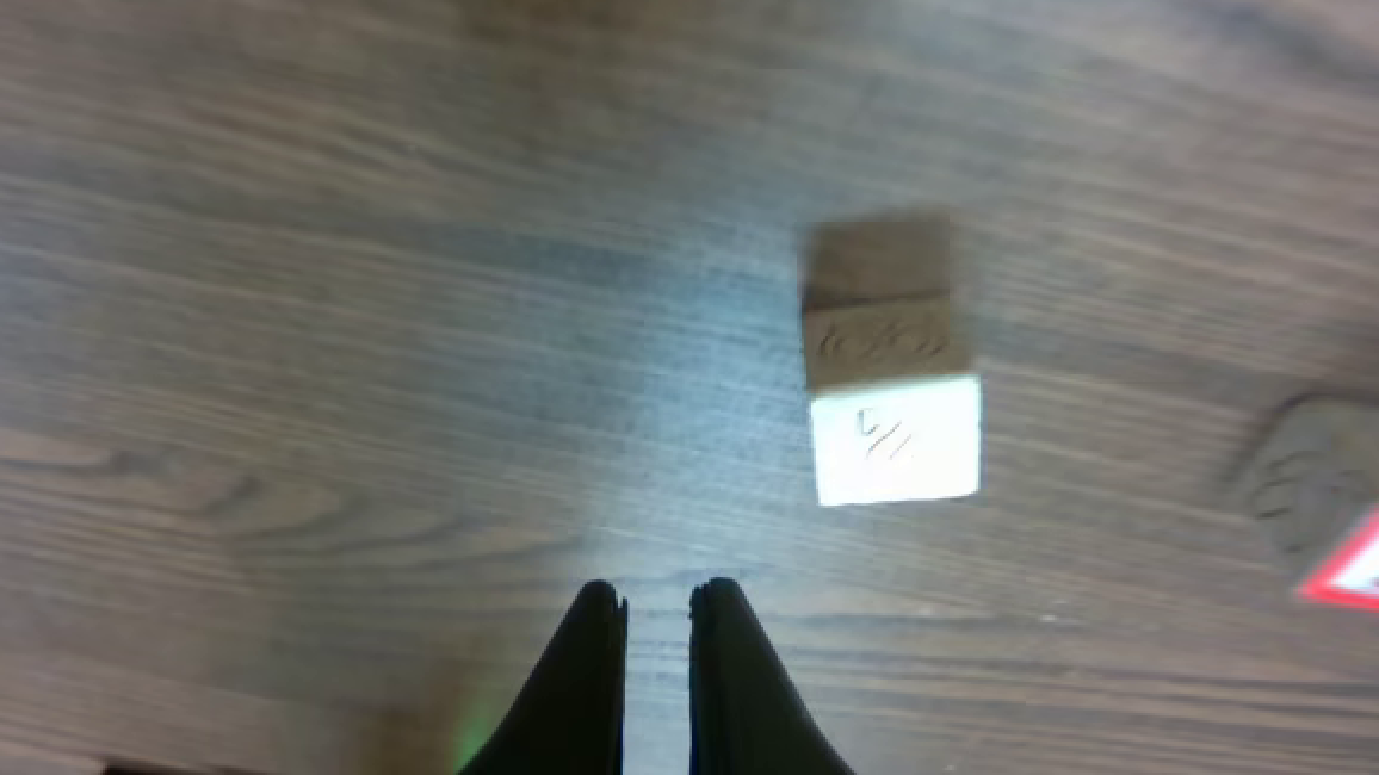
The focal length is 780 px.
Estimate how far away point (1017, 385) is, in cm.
17.1
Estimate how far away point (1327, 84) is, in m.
0.129
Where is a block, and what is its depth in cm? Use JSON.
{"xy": [1325, 475], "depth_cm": 16.2}
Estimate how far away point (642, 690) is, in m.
0.256
